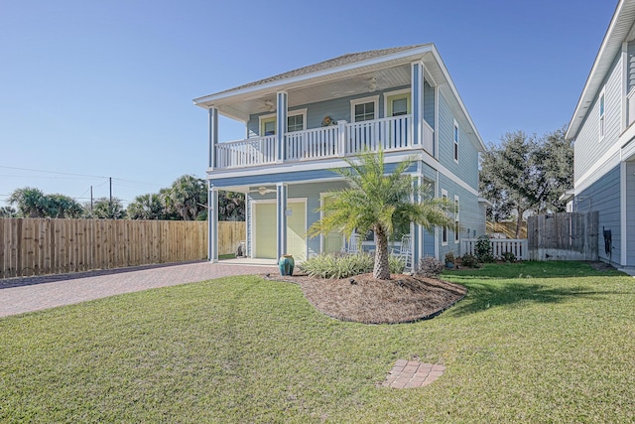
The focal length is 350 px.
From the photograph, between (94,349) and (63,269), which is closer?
(94,349)

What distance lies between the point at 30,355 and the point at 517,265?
43.0ft

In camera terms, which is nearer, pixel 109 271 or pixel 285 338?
pixel 285 338

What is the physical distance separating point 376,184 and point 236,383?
4968mm

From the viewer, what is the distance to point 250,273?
1057 centimetres

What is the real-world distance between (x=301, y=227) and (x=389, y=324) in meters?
8.62

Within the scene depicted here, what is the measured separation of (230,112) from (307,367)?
12.2 metres

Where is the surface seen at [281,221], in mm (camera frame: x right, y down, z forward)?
(-1206, 330, 11617)

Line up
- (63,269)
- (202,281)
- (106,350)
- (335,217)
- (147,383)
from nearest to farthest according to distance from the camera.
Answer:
(147,383) → (106,350) → (335,217) → (202,281) → (63,269)

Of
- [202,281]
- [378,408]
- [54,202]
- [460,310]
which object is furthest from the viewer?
[54,202]

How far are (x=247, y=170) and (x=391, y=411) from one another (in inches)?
413

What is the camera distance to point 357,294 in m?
6.83

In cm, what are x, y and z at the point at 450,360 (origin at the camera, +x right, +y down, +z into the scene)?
(155, 173, 406)

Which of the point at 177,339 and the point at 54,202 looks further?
the point at 54,202

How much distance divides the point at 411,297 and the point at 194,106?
35.5 feet

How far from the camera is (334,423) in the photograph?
3.06 meters

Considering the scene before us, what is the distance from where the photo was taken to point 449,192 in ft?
44.4

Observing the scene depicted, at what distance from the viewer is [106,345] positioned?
466 cm

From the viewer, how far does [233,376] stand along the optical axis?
3.99 m

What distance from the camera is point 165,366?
4160mm

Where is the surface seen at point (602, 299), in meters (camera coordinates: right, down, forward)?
(4.81, 1.47, 5.89)

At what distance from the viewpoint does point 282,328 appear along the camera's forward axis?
17.8 ft

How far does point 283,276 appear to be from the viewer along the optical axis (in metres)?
9.57
